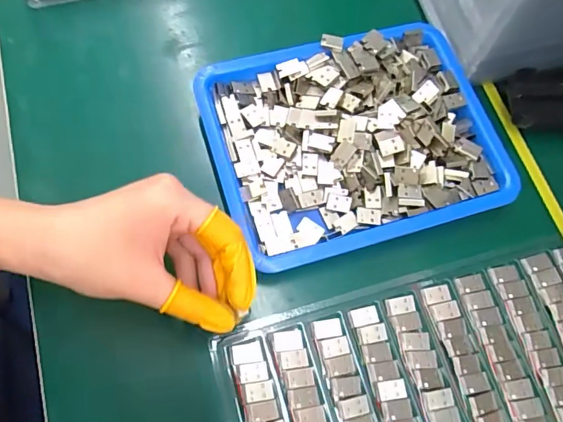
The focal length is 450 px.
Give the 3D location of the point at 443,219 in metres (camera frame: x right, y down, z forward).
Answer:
(0.116, 0.006, 0.324)

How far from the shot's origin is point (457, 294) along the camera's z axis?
0.33 metres

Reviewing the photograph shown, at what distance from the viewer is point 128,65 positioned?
1.266 feet

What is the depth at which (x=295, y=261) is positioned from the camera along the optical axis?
1.013 ft

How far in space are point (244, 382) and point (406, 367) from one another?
0.359ft

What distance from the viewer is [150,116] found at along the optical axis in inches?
14.59

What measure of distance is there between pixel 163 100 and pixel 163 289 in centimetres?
19.5

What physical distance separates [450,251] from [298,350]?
138mm

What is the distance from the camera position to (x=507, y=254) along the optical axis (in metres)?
0.34

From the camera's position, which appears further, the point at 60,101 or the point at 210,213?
the point at 60,101

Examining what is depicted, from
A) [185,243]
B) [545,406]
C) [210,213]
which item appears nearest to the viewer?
[210,213]

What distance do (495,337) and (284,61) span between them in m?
0.26

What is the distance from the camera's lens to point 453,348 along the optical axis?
1.015ft

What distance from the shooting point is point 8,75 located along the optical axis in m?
0.37

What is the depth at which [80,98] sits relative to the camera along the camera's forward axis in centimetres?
36.8

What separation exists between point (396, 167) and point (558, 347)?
6.63 inches

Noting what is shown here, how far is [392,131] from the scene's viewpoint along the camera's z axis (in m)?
0.34

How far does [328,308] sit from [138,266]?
14.0cm

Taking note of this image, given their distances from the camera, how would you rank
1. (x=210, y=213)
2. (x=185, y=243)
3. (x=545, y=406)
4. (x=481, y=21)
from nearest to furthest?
(x=210, y=213) → (x=185, y=243) → (x=545, y=406) → (x=481, y=21)

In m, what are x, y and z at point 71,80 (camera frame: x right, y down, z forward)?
(-0.173, -0.107, 0.372)

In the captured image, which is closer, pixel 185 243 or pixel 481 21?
pixel 185 243

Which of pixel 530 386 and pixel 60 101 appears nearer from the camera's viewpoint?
pixel 530 386

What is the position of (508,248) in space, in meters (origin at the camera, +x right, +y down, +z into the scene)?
(0.172, 0.028, 0.344)
